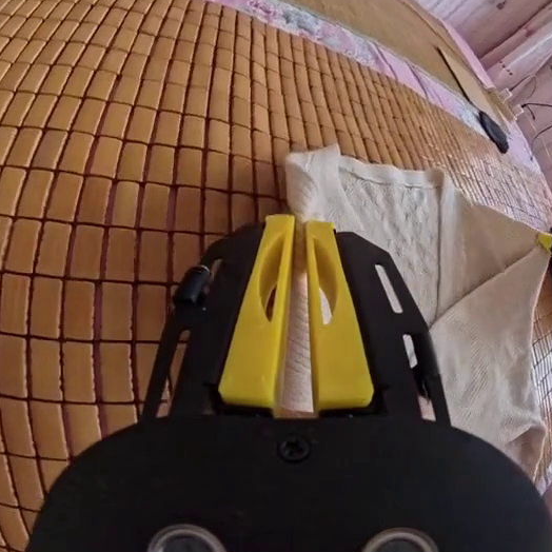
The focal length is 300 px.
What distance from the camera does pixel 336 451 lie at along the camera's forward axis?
5.2 centimetres

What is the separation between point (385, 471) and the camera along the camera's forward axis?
48 millimetres

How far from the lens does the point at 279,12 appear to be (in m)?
0.386

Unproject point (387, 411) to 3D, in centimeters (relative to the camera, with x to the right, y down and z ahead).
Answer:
(2.4, 3.2, 6.2)

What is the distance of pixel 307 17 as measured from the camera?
0.423 meters

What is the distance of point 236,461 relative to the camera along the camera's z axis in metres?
0.052

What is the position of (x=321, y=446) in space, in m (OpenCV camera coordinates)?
(0.008, 0.033, 0.053)

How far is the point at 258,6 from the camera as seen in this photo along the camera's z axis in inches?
14.40

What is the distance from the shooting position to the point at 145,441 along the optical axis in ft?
0.178

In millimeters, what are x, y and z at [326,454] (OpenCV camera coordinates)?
(9, 35, 52)

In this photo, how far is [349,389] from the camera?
6.8cm

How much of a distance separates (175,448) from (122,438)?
0.012 metres

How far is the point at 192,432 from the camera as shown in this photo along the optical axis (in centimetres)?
5.6
